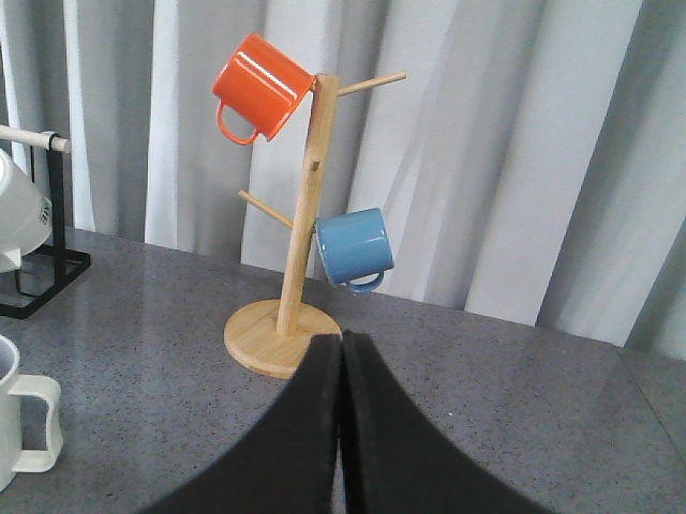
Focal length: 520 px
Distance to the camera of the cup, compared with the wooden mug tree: closer.
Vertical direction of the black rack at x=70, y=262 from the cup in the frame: up
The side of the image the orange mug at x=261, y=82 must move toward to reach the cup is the left.
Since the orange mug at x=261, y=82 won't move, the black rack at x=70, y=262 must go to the right in the image to meet it.
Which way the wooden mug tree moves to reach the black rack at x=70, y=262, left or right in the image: left.
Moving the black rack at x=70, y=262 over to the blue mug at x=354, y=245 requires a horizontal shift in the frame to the right.
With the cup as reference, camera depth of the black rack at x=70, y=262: farther.
